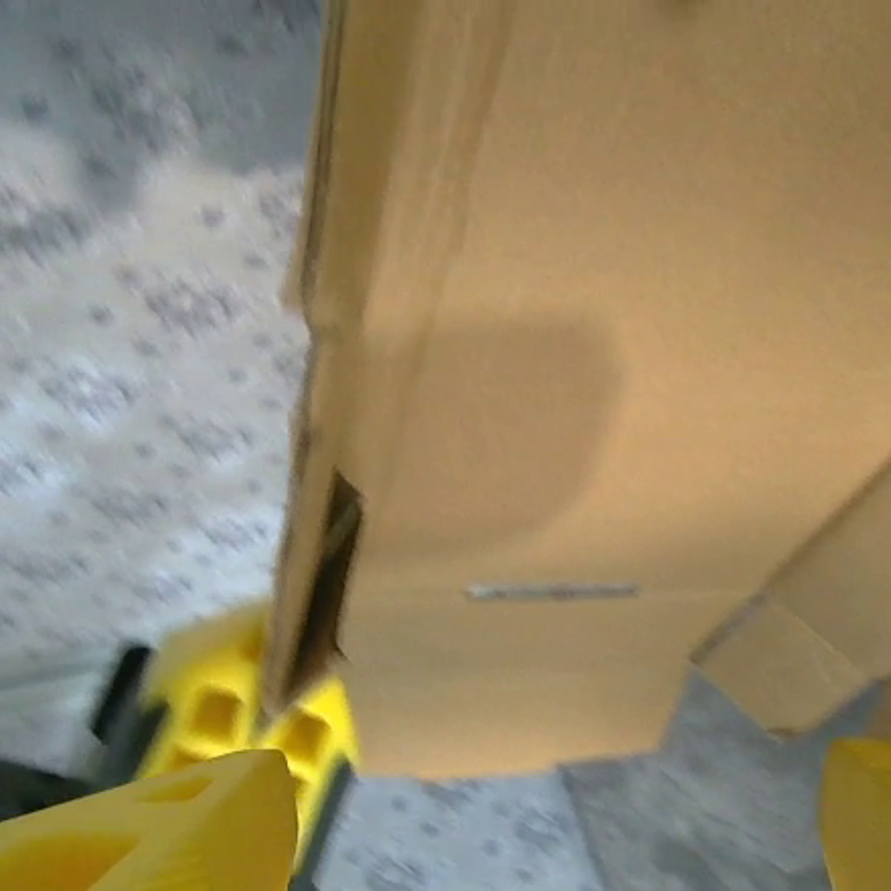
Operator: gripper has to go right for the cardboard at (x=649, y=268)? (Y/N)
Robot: Y.
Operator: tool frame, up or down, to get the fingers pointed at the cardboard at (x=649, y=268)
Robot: Up.
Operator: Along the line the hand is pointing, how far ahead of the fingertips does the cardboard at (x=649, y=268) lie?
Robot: 8.5cm.
